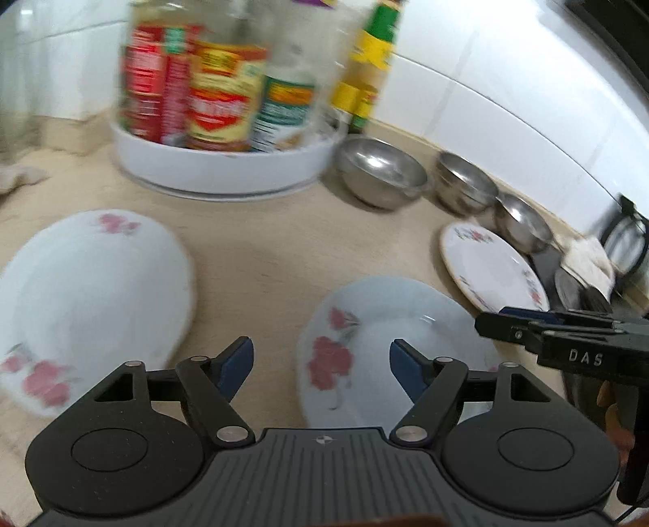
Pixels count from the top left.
Pixel x=418, y=132 is more remote from the camera than pixel x=71, y=253 by 28.8 centimetres.
Relative to the camera, pixel x=461, y=95 sits at a depth of 40.2 centimetres.
Pixel x=557, y=250 sits 46.4 centimetres from the camera.
Along the camera's viewing axis, pixel x=137, y=185 is 26.9 centimetres out.
From the viewpoint of this photo, pixel x=176, y=104 is 21.5 centimetres away.
As the crow flies, pixel x=418, y=132 to pixel x=557, y=250 is 35.6 centimetres.
